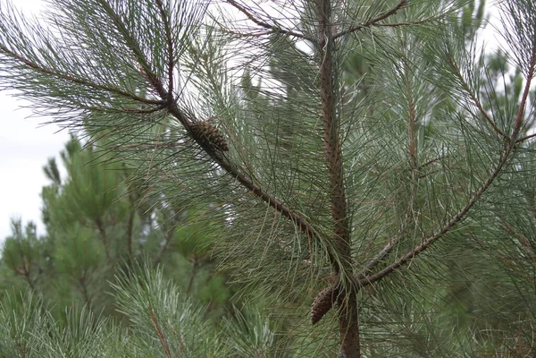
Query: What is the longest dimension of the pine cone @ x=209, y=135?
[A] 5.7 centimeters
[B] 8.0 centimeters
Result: B
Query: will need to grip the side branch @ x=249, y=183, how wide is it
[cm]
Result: 1.8 centimeters
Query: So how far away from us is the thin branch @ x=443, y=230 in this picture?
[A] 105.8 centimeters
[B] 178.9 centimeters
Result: B
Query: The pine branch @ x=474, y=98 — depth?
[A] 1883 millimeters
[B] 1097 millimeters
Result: A
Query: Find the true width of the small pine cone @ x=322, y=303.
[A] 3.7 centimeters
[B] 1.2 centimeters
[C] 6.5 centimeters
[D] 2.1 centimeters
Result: A
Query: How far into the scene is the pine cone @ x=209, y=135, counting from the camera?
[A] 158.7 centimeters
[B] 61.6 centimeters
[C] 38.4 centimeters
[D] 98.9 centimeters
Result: A
